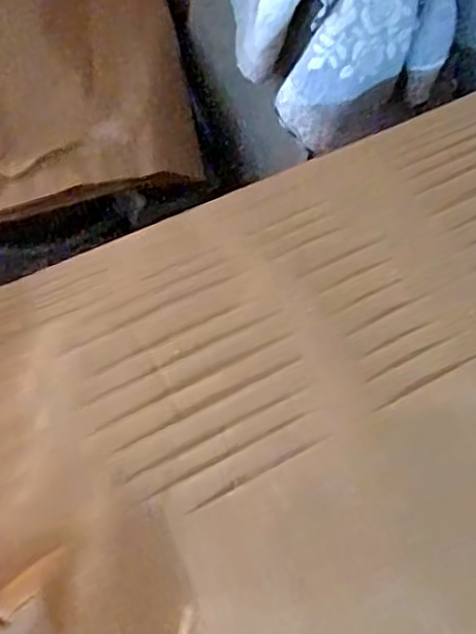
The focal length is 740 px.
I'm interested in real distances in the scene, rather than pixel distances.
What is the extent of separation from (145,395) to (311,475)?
0.14 metres

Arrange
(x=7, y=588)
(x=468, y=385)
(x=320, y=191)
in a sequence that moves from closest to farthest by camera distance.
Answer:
(x=7, y=588) → (x=468, y=385) → (x=320, y=191)

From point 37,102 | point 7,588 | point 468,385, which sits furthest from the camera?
point 37,102

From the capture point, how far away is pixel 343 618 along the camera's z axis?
525mm

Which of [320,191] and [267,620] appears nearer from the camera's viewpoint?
[267,620]

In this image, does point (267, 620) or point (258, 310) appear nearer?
point (267, 620)

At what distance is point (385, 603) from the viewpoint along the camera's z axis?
1.738ft

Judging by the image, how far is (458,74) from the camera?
2.321 ft

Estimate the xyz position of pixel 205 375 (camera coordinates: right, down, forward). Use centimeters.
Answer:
(-2.5, 4.4, 57.1)

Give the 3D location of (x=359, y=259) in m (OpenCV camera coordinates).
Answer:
(0.098, -0.048, 0.608)

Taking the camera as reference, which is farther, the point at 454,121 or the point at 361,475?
the point at 454,121

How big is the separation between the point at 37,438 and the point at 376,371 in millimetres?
259

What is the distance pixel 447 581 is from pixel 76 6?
3.550 feet

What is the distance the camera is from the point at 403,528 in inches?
21.35

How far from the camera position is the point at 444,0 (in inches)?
26.68

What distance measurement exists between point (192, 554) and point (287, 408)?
4.84 inches

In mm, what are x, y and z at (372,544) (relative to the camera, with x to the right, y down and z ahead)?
(92, 157, 539)

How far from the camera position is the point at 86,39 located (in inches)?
47.53

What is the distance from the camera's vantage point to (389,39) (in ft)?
2.20

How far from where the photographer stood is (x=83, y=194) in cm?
102.3

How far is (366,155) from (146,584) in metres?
0.38

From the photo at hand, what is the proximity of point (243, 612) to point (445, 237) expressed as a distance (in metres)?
0.33

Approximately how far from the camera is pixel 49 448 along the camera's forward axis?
21.71 inches
